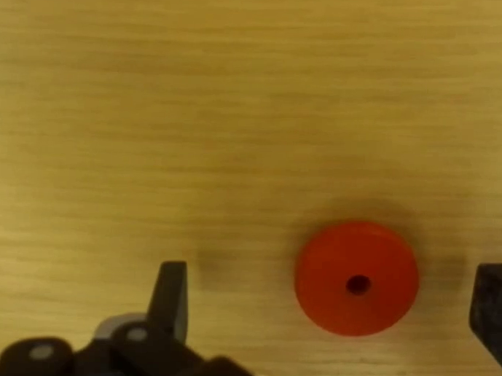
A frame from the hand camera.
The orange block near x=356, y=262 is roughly 1.5 in across.
